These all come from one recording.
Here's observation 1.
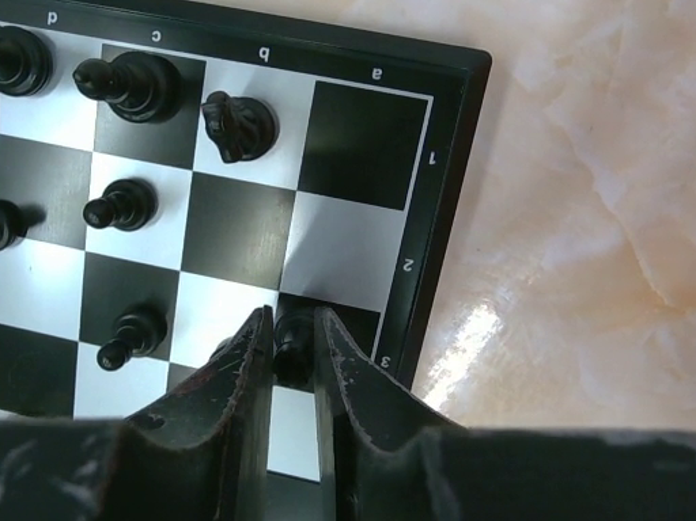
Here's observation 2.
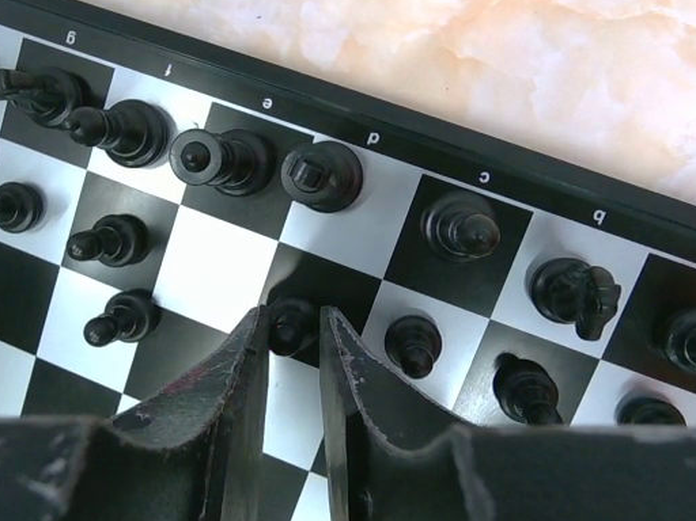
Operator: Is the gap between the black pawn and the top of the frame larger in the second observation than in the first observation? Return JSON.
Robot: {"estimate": "yes"}
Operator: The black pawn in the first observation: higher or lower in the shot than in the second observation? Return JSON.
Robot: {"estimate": "higher"}
